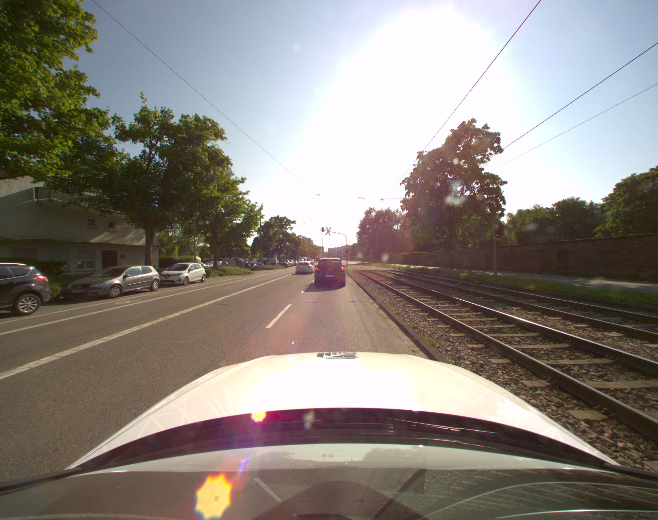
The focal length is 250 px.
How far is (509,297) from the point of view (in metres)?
9.45

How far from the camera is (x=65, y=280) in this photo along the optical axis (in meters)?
12.3

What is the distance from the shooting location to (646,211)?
1543 inches

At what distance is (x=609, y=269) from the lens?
1265 cm

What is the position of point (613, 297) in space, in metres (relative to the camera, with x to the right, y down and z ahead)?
(8.39, 1.16, 7.37)

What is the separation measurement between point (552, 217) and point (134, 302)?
295 feet

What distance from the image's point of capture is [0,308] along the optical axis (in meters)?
7.43

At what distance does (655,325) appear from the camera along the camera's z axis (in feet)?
18.0

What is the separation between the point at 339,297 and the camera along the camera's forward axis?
965 centimetres

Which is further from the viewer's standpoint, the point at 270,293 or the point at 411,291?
the point at 411,291

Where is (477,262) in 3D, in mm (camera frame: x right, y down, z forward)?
(14263, 352, 24454)

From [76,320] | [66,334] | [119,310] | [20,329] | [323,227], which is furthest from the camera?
[323,227]

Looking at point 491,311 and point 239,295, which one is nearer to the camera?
point 491,311

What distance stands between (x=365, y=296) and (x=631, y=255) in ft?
42.7

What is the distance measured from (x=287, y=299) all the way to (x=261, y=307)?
142cm

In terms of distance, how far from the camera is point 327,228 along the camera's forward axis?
37462mm

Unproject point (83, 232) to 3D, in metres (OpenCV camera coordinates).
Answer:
(-20.53, -2.09, 20.24)

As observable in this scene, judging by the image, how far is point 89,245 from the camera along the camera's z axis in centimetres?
2061

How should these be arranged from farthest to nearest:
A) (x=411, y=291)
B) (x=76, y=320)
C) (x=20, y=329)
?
(x=411, y=291), (x=76, y=320), (x=20, y=329)

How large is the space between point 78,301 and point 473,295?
16.6 m

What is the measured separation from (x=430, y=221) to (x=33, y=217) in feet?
109

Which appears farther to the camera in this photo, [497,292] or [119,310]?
[497,292]

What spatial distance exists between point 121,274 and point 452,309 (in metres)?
14.6
